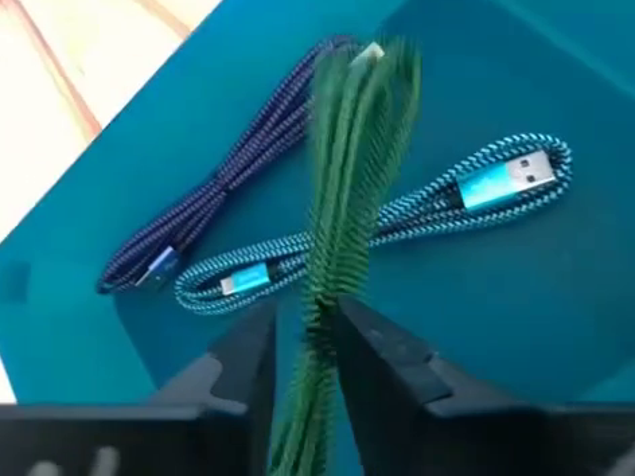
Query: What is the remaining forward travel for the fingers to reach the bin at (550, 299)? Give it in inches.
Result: Approx. 1.7 in
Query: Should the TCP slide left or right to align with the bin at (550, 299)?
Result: Right
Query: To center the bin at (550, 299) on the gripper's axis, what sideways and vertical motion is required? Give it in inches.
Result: Right 3.6 in, then down 0.8 in
